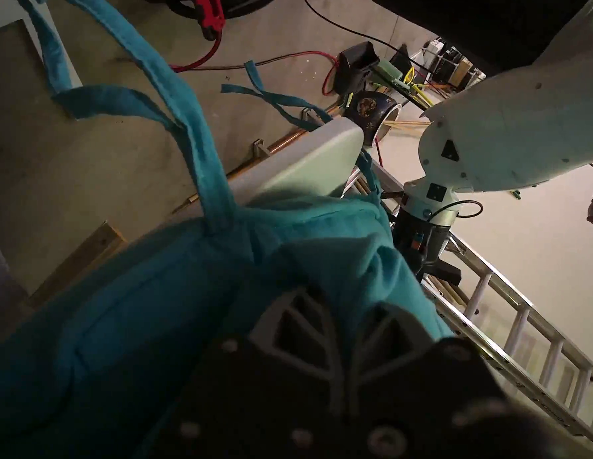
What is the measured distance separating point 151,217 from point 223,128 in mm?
462

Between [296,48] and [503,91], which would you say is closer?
[503,91]

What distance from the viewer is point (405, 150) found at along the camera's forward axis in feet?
7.567

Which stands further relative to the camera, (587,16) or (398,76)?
(398,76)

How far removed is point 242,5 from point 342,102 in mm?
1382

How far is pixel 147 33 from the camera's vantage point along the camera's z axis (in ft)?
2.666

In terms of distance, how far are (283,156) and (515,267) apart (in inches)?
86.08

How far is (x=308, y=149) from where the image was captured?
0.232 m

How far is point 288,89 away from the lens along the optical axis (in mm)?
1509

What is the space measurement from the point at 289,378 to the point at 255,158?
1619 mm

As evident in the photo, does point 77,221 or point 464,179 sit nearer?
point 464,179

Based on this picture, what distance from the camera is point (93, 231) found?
3.718 feet

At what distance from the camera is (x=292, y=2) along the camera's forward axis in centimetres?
113.3

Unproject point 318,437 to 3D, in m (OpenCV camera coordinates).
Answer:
(0.003, 0.037, 0.056)

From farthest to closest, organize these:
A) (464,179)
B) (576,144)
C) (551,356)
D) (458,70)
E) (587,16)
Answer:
1. (458,70)
2. (551,356)
3. (587,16)
4. (464,179)
5. (576,144)

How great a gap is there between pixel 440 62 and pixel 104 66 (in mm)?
2855

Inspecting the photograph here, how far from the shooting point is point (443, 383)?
2.56 inches

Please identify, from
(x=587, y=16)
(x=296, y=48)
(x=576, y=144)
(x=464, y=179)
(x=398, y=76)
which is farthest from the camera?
(x=398, y=76)

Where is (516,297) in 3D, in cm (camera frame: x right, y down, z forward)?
(119.0, 39.9, 160.9)

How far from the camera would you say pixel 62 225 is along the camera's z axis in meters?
1.008

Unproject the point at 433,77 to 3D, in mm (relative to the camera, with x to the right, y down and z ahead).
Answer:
(1275, -1429, 2738)

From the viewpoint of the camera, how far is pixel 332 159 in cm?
26.1
